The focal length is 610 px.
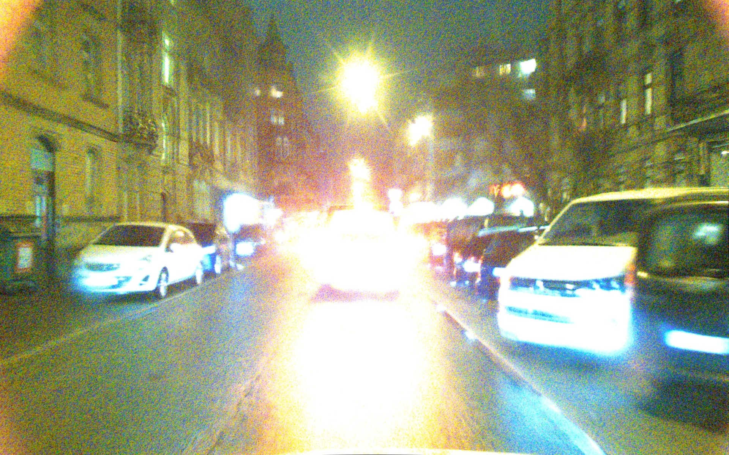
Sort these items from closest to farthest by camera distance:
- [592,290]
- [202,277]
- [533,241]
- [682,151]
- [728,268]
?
[728,268] → [592,290] → [533,241] → [202,277] → [682,151]

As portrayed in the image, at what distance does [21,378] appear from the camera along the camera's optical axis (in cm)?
608

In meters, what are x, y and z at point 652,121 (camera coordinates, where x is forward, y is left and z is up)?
(24.76, -11.39, 3.94)

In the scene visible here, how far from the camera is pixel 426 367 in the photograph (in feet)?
22.0

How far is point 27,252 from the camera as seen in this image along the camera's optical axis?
12.6 metres

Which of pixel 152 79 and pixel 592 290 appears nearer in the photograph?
pixel 592 290

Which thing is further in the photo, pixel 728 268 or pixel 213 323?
pixel 213 323

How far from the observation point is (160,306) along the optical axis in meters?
11.5

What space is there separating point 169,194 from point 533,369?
2262cm

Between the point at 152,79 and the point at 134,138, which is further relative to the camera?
the point at 152,79

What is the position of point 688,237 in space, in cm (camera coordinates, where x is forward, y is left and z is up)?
(561, -291, -12)

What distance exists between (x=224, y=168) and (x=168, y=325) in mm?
28939

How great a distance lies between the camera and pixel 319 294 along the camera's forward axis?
13.0 meters

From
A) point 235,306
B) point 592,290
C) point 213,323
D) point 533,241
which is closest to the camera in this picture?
point 592,290

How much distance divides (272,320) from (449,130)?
191 ft

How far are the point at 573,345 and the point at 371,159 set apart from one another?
30451 millimetres

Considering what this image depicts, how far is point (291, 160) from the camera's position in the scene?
72106 mm

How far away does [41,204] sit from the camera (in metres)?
16.0

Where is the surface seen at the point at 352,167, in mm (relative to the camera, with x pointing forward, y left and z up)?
(37442, 1124, 3315)

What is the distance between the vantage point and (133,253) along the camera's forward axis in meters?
11.9

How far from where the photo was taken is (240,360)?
7.05 meters

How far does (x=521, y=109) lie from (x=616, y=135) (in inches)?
192

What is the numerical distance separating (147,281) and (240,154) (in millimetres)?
32713
